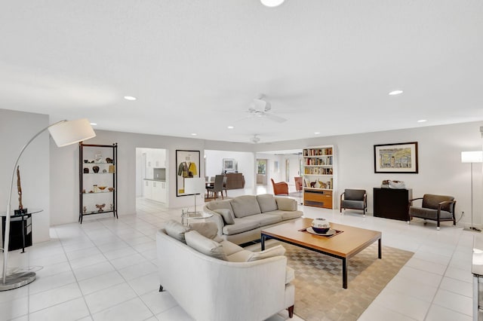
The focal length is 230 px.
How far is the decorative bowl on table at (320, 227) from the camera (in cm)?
345.5
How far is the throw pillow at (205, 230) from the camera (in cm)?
303.5
